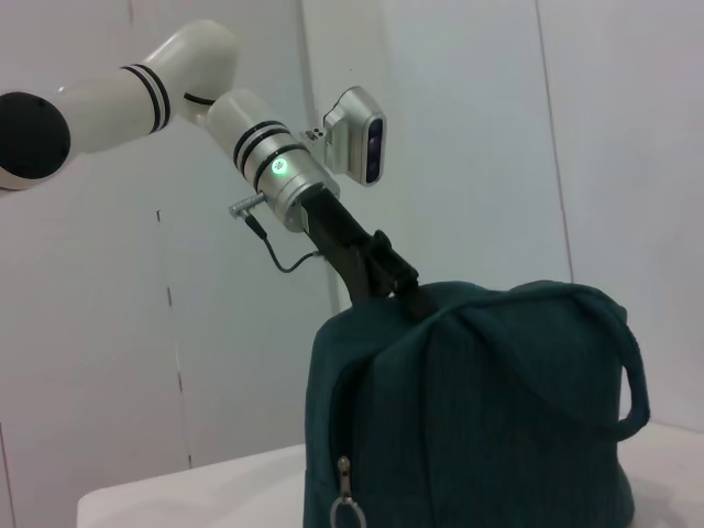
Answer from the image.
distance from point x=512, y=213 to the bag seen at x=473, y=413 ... 21.0 inches.
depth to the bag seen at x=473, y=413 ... 13.6 inches.
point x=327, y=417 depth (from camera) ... 13.4 inches.
